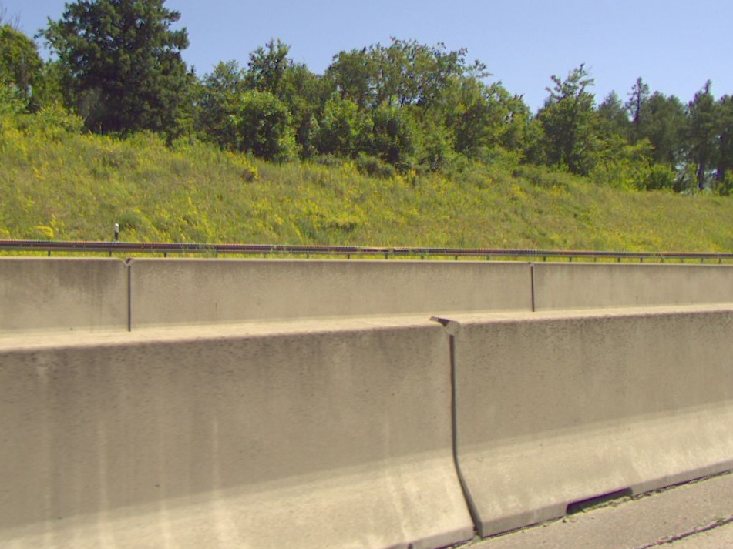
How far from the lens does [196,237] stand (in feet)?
97.1

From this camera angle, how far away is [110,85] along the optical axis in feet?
207

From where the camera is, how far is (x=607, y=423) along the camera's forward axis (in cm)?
497

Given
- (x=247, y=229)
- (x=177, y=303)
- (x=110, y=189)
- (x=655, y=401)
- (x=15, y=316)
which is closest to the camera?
(x=655, y=401)

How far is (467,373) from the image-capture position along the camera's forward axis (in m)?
4.10

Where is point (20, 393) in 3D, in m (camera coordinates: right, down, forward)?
(-1.21, 0.41, 2.52)

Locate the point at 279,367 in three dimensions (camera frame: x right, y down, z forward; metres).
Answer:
(-0.38, 0.39, 3.31)

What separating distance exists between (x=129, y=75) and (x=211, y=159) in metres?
30.0

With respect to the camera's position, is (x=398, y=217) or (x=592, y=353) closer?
(x=592, y=353)

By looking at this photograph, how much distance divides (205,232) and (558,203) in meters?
29.3

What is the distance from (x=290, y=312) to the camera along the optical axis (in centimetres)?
834

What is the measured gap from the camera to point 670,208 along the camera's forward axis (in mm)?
62101

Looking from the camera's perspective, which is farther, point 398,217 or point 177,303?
point 398,217

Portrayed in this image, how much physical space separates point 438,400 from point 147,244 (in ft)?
70.4

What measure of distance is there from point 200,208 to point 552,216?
1012 inches

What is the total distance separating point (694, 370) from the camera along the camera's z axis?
5.60 m

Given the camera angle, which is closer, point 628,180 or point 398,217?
point 398,217

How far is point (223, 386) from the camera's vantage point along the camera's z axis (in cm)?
313

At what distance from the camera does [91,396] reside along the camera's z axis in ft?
8.93

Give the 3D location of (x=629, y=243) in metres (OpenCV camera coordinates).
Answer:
(15.43, -1.88, 49.44)

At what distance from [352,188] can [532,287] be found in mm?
30353

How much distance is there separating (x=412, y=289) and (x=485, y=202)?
1529 inches

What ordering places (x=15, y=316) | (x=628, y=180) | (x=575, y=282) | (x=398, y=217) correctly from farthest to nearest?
(x=628, y=180) → (x=398, y=217) → (x=575, y=282) → (x=15, y=316)
